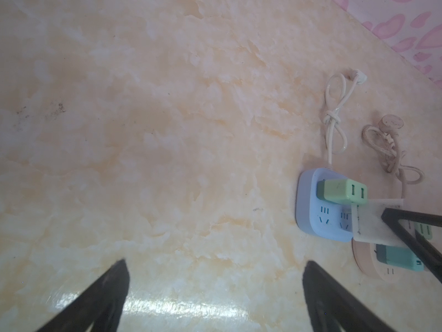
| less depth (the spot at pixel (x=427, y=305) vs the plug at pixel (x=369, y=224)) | plug at pixel (x=369, y=224) |
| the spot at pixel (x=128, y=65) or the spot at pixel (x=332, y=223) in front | spot at pixel (x=128, y=65) |
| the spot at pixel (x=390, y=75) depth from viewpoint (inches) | 18.9 |
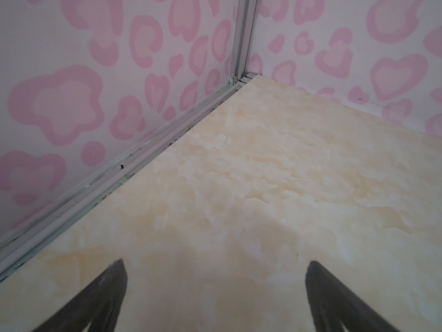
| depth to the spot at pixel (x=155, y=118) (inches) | 12.7 |
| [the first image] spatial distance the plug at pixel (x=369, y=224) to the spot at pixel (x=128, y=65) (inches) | 14.6 |
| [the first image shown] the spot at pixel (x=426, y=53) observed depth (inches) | 21.1 |
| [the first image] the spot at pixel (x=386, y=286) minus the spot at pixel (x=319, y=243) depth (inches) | 1.9 |
